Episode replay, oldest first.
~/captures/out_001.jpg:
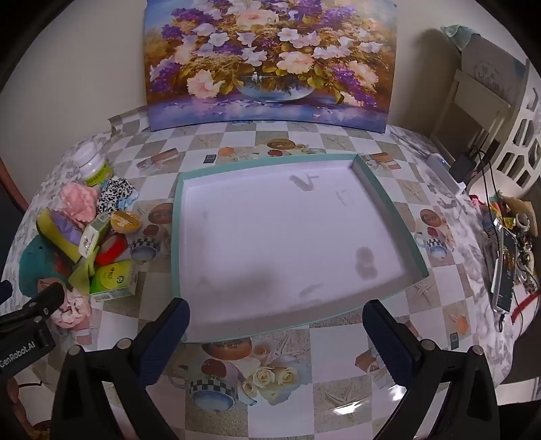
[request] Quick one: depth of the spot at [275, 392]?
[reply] 6.6 inches.
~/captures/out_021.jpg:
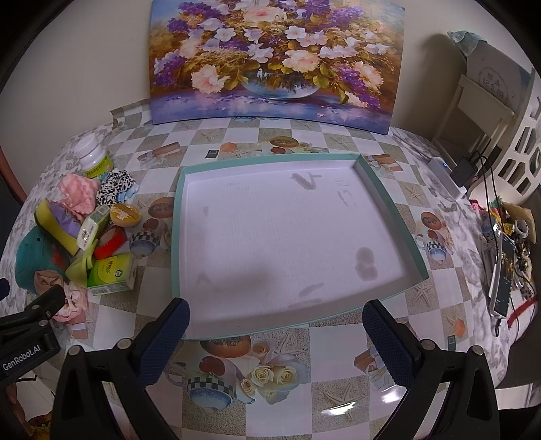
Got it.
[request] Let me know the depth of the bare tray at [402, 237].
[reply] 9.9 inches.
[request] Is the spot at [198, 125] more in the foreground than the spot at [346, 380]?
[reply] No.
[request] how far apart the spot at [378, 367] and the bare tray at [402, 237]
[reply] 6.9 inches.
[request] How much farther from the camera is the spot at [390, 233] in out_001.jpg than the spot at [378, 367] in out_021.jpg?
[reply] 3.4 inches.
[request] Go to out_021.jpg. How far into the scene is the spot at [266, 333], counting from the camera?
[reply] 7.8 inches.
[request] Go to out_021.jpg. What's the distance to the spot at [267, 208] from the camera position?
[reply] 10.9 inches.
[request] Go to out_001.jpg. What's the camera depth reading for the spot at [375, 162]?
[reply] 14.0 inches.
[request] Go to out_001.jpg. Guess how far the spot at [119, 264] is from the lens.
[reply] 8.2 inches.
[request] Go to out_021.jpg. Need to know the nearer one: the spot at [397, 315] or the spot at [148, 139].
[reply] The spot at [397, 315].
